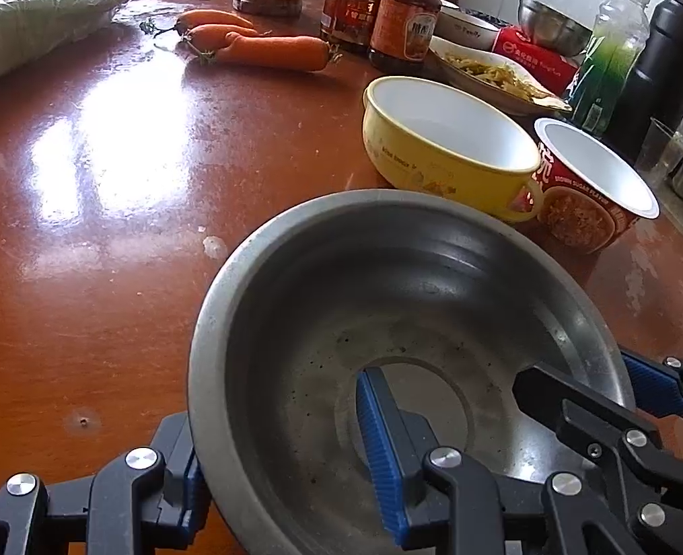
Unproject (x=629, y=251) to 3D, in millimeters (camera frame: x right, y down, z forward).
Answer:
(239, -20, 280)

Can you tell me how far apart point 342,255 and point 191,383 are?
0.238 feet

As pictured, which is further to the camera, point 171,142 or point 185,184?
point 171,142

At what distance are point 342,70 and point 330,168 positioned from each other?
18.7cm

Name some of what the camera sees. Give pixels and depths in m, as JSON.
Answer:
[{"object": "steel bowl", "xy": [397, 354], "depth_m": 0.157}, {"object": "round table", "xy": [87, 179], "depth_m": 0.189}]

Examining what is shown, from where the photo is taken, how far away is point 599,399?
0.10m

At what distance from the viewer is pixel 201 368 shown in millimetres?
90

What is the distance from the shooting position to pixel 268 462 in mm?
110

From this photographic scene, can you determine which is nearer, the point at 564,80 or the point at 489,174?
the point at 489,174

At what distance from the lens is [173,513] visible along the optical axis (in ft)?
0.21

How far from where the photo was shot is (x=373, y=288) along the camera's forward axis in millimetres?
155

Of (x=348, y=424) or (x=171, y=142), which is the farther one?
(x=171, y=142)

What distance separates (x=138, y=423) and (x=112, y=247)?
8.4cm

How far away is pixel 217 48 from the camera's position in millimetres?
313

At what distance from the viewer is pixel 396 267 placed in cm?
15.7

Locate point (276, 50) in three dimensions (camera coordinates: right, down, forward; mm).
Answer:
(-52, -197, 316)

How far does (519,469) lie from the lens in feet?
0.43

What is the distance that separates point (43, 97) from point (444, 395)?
341mm
